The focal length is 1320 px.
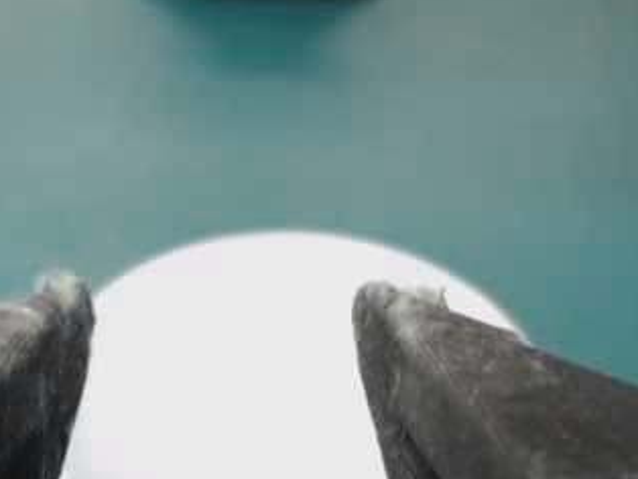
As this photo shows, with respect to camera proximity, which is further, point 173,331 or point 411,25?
point 411,25

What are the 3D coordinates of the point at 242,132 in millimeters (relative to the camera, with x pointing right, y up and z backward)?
(-35, 49, -607)

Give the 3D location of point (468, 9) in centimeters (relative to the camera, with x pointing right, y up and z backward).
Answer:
(7.9, 12.2, -70.8)

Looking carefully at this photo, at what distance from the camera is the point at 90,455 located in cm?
38.9

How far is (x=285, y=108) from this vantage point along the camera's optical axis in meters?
0.626

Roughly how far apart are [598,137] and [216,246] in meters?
0.251

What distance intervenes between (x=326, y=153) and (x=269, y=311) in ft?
0.533

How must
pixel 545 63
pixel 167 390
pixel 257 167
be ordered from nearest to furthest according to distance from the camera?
1. pixel 167 390
2. pixel 257 167
3. pixel 545 63

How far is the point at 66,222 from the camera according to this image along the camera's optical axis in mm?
549

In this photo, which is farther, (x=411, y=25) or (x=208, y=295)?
(x=411, y=25)

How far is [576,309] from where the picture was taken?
1.728ft

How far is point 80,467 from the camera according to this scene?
377 mm

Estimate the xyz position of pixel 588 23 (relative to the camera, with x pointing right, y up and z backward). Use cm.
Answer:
(14.1, 11.3, -70.3)

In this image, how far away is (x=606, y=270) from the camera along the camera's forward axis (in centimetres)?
54.7

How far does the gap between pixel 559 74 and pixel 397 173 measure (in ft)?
0.405

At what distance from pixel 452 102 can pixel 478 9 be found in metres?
0.094

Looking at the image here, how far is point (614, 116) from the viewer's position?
0.635m

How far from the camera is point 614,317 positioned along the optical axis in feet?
1.722

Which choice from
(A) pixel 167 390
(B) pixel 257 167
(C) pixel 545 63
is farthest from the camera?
(C) pixel 545 63

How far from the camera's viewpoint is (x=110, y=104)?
620 millimetres

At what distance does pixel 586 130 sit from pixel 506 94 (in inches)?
1.75

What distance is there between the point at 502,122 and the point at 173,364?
25.1 centimetres
